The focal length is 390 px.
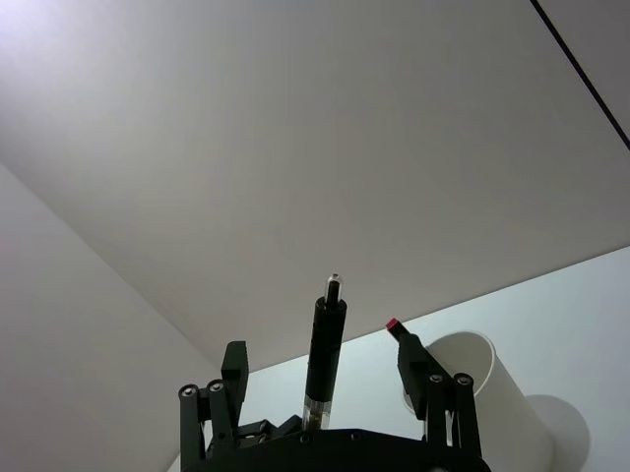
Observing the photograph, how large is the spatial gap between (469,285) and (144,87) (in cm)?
57.2

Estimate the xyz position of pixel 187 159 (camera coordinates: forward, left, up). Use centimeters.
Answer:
(61.2, 20.5, 12.1)

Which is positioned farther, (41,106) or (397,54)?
(41,106)

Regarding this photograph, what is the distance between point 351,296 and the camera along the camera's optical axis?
27.02 inches

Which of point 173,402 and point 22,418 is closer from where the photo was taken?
point 22,418

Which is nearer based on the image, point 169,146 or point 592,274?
point 592,274

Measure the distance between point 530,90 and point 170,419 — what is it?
2.727 feet

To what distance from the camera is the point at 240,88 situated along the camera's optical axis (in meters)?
0.520

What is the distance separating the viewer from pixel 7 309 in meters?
0.648

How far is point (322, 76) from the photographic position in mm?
482

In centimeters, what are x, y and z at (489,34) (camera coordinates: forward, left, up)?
(42.2, -19.0, 22.2)

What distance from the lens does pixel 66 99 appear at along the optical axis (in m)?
0.623

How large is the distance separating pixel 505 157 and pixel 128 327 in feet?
2.475

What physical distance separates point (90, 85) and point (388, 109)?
458 millimetres

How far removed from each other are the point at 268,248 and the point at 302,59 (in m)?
0.327

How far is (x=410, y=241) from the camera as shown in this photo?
0.599m

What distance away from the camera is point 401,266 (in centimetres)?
63.2

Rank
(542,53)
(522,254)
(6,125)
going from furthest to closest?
(6,125) > (522,254) > (542,53)

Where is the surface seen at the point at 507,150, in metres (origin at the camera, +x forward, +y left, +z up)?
(0.482, -0.239, 0.107)

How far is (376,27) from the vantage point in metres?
0.437

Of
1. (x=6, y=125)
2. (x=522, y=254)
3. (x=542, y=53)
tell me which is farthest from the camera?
(x=6, y=125)

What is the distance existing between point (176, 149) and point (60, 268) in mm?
367

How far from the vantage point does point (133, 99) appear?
0.579 m
